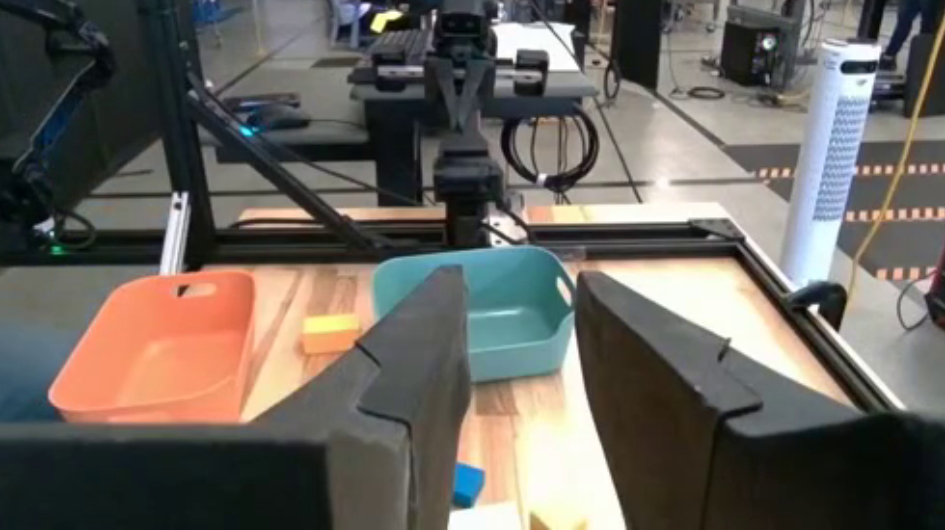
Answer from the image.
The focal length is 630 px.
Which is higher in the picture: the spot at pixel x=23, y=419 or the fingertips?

the fingertips

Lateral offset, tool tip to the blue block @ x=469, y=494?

left: 0.8cm

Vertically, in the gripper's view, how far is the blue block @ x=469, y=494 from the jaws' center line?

down: 34.1cm

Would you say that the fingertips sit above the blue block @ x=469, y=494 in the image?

yes

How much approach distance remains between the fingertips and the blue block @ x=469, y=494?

around 27.5cm

